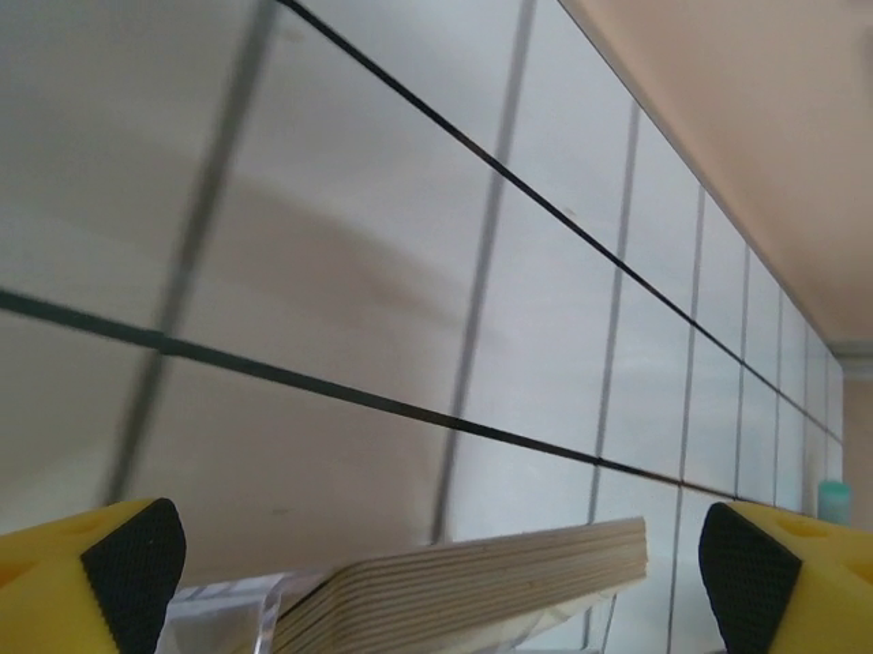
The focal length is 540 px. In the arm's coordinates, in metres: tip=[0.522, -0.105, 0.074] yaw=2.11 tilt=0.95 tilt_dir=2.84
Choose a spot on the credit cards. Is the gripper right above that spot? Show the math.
Credit cards: pixel (478, 593)
Spot straight below the gripper: (265, 482)
Gap right in the image: about 0.008 m
Gap up in the image: about -0.013 m
Image right, in the arm's axes = (cos(yaw), sin(yaw)) = (cos(2.11), sin(2.11)) = (-0.513, 0.858)
Image up, in the arm's axes = (-sin(yaw), cos(yaw)) = (-0.858, -0.513)
Move = gap right * image right + gap up * image up = 0.008 * (-0.513, 0.858) + (-0.013) * (-0.858, -0.513) = (0.007, 0.014) m
New position = tip + move = (0.522, -0.105) + (0.007, 0.014) = (0.529, -0.091) m
Distance to move = sqrt(0.007^2 + 0.014^2) = 0.016 m
Lined up (within 0.02 m)? 0.016 < 0.02, so yes
